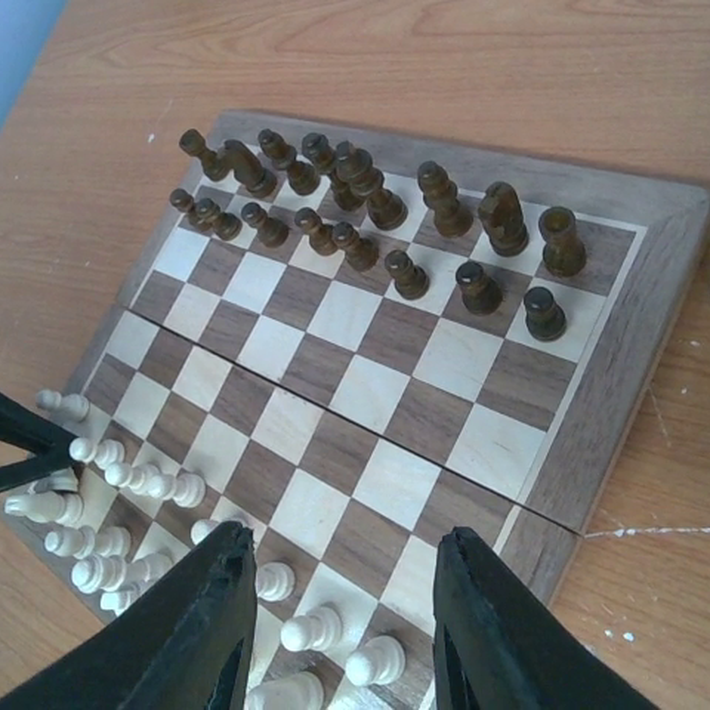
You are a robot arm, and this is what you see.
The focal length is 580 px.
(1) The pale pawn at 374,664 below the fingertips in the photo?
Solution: yes
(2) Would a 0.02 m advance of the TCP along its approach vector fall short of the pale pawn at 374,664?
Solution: yes
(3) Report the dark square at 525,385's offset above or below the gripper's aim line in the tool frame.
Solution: down: 0.045 m
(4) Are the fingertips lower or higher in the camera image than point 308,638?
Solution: higher
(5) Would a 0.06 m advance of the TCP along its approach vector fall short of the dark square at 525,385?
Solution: yes
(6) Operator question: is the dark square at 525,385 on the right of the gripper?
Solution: yes
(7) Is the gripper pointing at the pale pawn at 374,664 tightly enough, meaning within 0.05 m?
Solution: no
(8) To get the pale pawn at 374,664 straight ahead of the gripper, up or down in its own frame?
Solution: down
